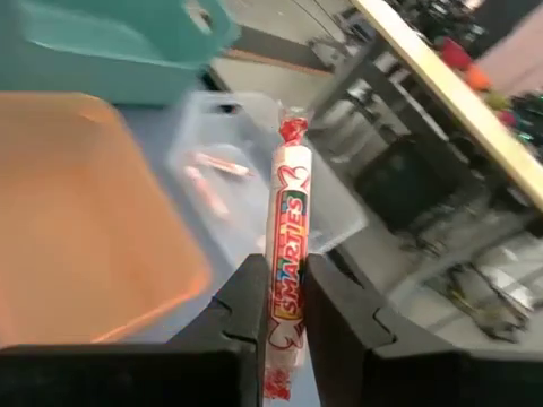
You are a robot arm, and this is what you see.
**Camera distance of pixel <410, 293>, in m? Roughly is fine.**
The depth is 2.12 m.

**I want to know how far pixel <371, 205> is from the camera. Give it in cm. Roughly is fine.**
Roughly 260 cm from the viewpoint.

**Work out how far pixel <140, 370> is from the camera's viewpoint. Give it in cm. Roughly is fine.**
Roughly 3 cm.

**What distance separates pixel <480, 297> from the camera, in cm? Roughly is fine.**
It's roughly 257 cm from the lens.

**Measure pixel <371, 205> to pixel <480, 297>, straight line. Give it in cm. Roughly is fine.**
About 98 cm, straight-line.

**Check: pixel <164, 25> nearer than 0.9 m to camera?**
yes

